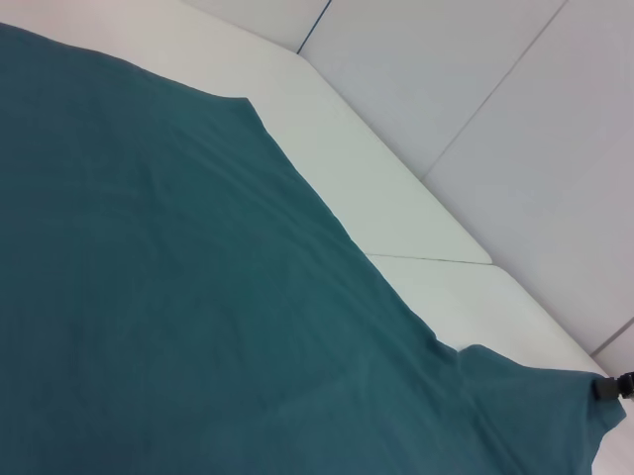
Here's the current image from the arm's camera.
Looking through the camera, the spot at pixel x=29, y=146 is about 44.0 cm away.
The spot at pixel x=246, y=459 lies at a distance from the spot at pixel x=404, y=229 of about 49.4 cm.
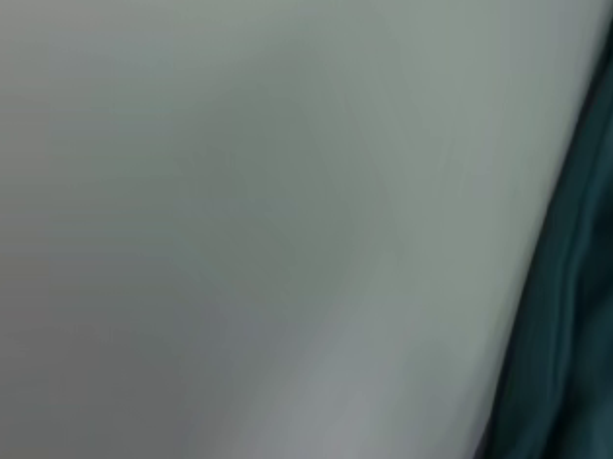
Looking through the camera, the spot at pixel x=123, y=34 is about 10.1 cm away.
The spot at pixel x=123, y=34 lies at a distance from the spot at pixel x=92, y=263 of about 2.0 cm.
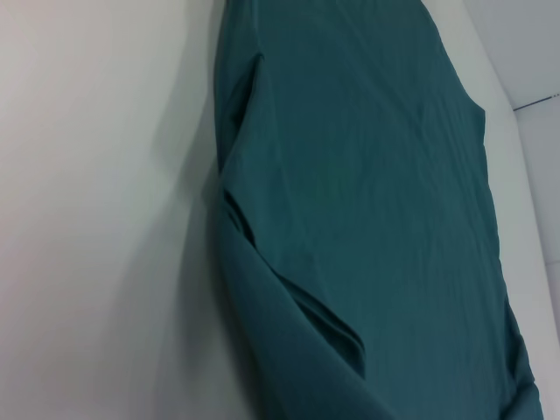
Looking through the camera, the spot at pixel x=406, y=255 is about 40.5 cm away.
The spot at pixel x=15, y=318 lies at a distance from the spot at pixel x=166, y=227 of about 6.8 cm.
